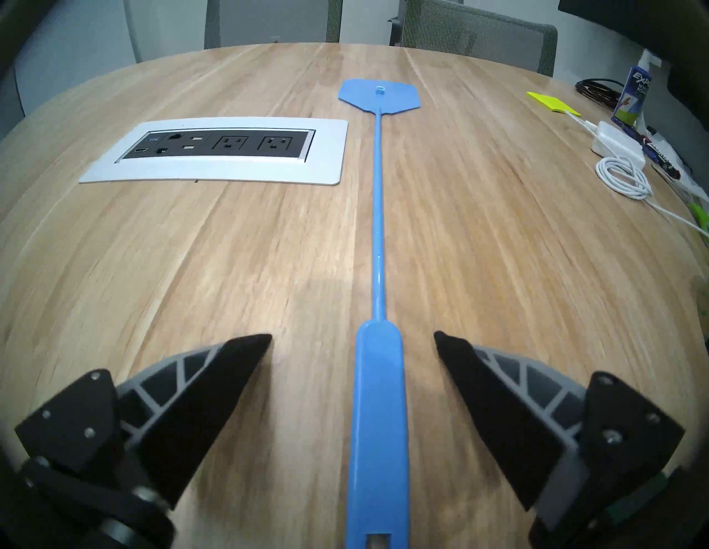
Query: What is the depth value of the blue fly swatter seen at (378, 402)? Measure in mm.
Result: 103
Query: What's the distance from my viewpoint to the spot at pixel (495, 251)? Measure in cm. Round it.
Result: 17
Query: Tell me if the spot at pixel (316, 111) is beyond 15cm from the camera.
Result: Yep
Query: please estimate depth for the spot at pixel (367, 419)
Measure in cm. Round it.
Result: 10
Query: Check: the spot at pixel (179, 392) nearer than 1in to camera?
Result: Nope
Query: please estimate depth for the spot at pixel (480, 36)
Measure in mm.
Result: 603
